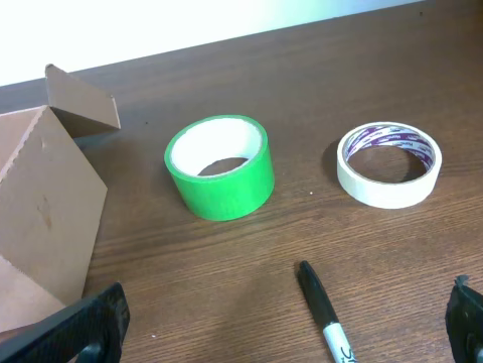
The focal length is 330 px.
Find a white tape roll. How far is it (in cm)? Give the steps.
Location: (389, 196)
Edge pixels: (337, 165), (441, 165)
Size in pixels = 441 - 337 = 104 px
True size ≈ 8.6 cm
Distance from the camera = focal length × true size / size in pixels = 330 × 8.6 / 104 = 27.3 cm
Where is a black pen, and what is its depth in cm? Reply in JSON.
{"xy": [318, 303], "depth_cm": 21.6}
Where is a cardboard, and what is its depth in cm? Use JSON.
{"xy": [36, 187], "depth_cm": 23.2}
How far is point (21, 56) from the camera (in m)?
0.514
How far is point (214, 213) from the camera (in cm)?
28.1
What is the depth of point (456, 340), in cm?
9.0
